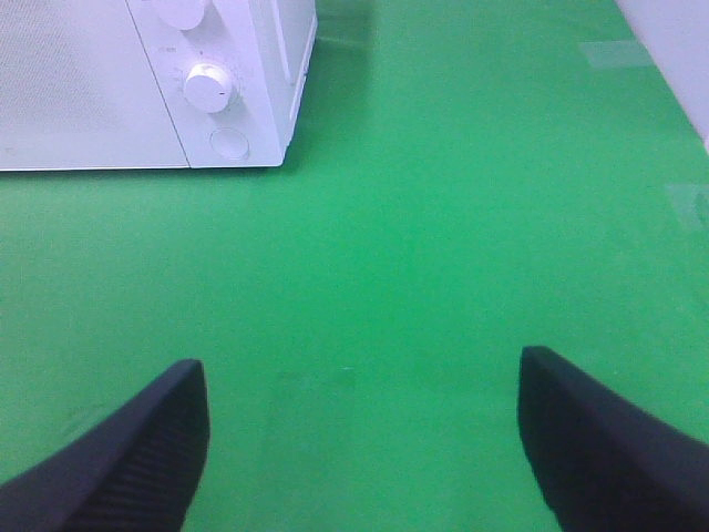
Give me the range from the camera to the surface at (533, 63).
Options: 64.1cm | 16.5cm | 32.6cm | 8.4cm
64.1cm
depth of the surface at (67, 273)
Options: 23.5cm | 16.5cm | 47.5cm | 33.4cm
47.5cm
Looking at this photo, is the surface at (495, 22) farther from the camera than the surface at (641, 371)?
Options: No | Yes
Yes
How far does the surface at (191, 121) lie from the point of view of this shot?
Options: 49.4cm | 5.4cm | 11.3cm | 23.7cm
49.4cm
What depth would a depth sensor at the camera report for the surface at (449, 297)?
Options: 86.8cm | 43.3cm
43.3cm
